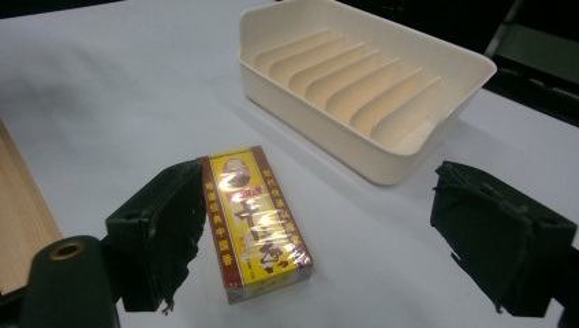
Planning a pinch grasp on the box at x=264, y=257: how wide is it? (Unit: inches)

Maybe 2.3 in.

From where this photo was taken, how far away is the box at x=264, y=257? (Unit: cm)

The camera is 19.3 cm from the box at x=264, y=257.

